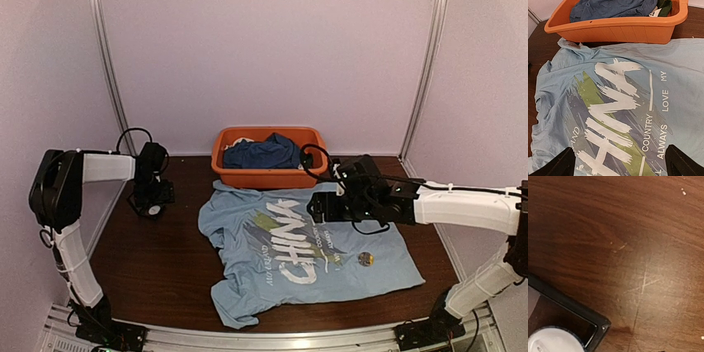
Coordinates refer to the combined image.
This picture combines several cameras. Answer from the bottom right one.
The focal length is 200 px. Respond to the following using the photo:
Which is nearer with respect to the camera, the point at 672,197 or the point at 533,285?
the point at 533,285

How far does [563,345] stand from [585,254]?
6.2 centimetres

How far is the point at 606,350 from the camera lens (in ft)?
0.428

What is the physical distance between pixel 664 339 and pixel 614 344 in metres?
0.036

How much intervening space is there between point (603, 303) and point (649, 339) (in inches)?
1.68

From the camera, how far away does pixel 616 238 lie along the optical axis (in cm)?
13.5

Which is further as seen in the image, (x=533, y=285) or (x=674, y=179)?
(x=674, y=179)

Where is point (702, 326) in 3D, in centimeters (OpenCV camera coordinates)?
(6.7, 4.7, 13.9)

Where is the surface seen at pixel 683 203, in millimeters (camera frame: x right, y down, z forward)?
(52, -45, 142)

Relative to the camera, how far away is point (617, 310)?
0.435ft

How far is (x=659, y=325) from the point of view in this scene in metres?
0.135

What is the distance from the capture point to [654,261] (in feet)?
0.449

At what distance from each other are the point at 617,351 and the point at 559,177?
0.433 feet

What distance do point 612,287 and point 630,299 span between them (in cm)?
1.5

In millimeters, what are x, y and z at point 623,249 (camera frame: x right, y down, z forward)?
(5, -10, 135)

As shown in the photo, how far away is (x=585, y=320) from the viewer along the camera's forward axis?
4.83 inches

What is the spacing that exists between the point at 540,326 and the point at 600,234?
74 millimetres

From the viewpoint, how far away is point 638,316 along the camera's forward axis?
13.4 centimetres

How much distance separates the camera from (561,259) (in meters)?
0.130

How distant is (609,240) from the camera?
13.4 cm
